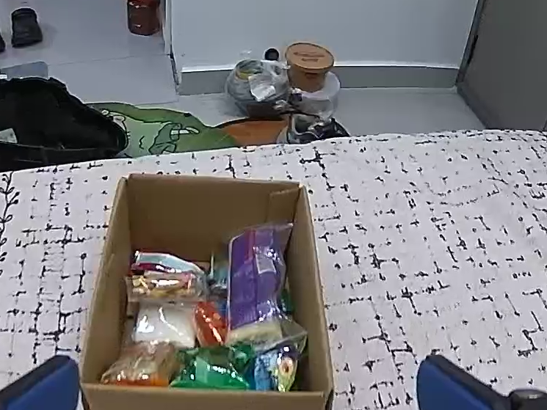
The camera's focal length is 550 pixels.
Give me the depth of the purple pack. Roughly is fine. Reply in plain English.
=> Its depth is about 43 centimetres.
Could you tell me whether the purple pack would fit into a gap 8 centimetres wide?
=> yep
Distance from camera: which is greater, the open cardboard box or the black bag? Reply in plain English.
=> It would be the black bag.
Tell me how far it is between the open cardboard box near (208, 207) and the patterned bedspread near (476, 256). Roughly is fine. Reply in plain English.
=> Roughly 28 centimetres.
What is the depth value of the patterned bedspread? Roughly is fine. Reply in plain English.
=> About 53 centimetres from the camera.
